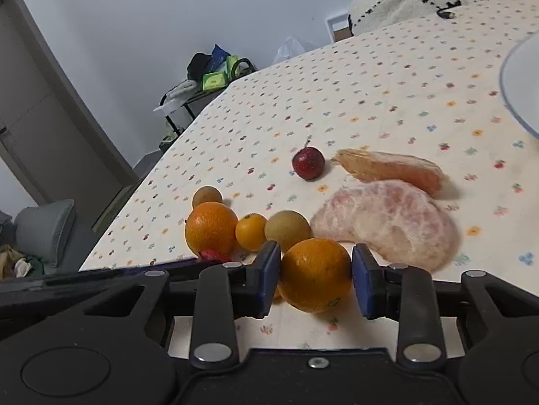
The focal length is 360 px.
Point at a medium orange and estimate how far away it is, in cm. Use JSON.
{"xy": [316, 274], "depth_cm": 12.9}
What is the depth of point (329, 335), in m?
0.164
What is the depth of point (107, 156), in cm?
246.2
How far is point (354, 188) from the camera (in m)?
0.216
